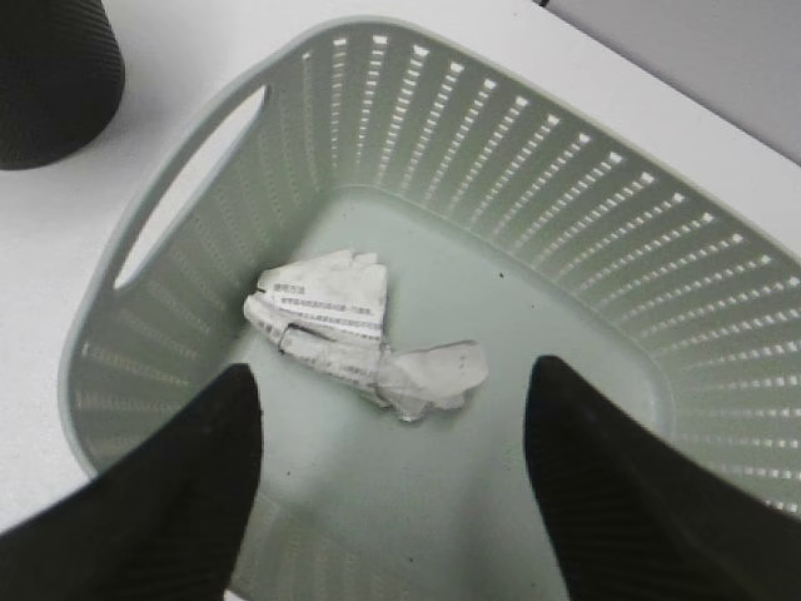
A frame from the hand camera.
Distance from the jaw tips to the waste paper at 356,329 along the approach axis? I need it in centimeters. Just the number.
8.9
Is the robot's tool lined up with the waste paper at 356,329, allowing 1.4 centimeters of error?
no
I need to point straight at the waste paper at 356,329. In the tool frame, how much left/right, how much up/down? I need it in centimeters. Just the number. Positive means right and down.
-1.3, 3.3
